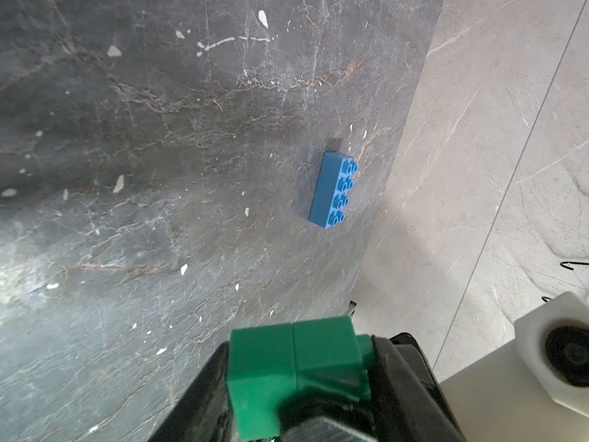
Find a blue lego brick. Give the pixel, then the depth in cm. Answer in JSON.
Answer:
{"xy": [330, 191], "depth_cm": 25.4}

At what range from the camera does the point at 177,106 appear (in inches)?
4.75

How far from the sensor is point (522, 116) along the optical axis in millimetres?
431

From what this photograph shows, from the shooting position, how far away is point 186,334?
0.184m

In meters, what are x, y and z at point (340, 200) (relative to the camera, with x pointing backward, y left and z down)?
(-0.260, -0.042, -0.018)

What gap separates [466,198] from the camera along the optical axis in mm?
489

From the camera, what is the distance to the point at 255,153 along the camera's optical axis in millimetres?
174

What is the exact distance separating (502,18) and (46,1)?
57.9cm

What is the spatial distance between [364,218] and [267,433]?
15.23 inches

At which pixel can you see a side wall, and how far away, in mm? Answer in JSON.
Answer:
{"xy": [517, 128], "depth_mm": 436}

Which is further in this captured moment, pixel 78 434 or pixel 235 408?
pixel 78 434

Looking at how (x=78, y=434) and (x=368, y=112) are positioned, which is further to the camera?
(x=368, y=112)

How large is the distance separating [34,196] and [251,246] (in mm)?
127

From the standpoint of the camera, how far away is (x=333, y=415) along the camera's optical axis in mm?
80

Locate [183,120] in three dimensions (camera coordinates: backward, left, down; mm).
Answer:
(-126, 49, -42)

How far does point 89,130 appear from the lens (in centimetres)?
9.8

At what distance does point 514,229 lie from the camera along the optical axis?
46.0 centimetres

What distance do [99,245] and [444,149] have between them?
1.721 ft

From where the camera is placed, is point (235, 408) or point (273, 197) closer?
point (235, 408)

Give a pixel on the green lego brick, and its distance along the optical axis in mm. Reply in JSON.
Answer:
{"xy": [294, 369], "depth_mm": 77}
